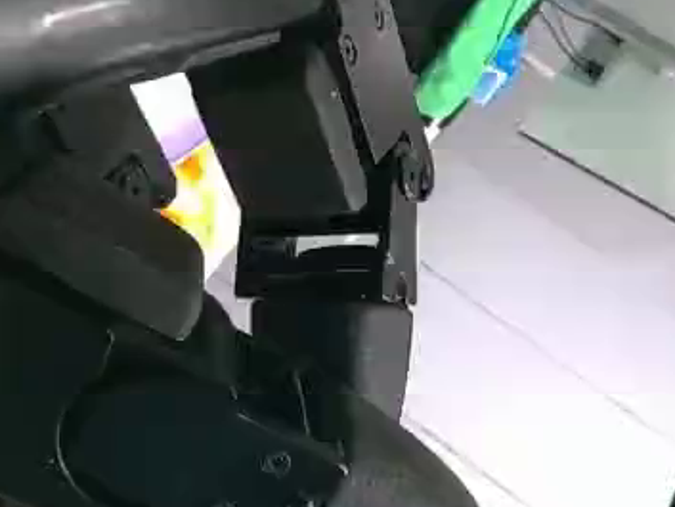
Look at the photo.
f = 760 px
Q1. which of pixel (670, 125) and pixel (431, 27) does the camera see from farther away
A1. pixel (670, 125)

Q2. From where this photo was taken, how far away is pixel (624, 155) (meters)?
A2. 1.50 m

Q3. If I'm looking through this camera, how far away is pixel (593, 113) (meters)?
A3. 1.52 m

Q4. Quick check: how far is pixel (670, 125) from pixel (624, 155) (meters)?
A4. 0.12 m

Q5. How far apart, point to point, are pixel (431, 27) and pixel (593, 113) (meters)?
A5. 0.67 m

